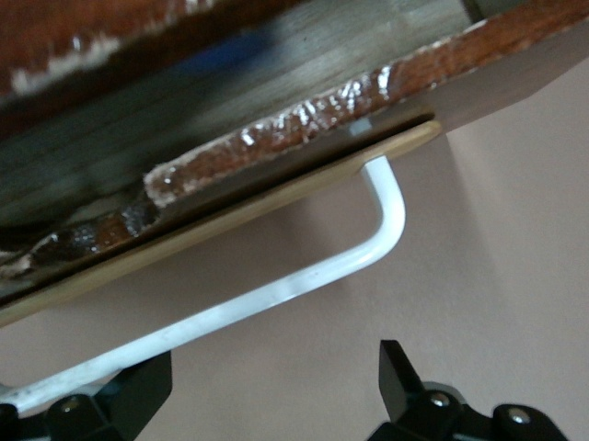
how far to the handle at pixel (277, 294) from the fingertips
approx. 67mm

